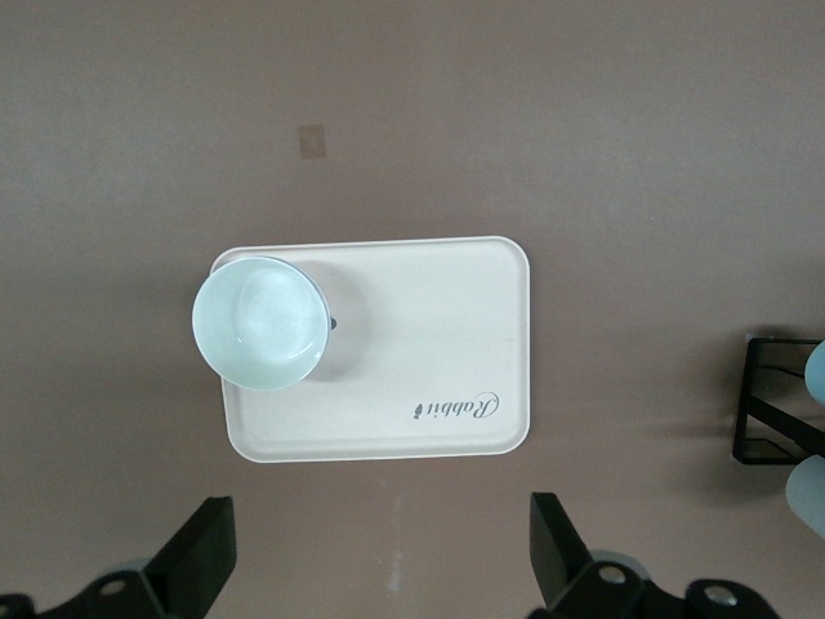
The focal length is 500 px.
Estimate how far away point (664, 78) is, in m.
0.453
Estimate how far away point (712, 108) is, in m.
0.458
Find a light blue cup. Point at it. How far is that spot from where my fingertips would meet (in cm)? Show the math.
Where the fingertips would meet: pixel (385, 504), depth ~ 16.4 cm
Light blue cup: pixel (259, 312), depth ~ 47.9 cm
Forward = object depth - fingertip depth = 47.9 - 16.4 = 31.5 cm
Right of the fingertips ~ -14.0 cm
Down from the fingertips ~ -6.5 cm
Total distance = sqrt(forward**2 + right**2 + down**2) = sqrt(31.5**2 + (-14.0)**2 + (-6.5)**2) = 35.1 cm
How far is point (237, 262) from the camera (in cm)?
43.1
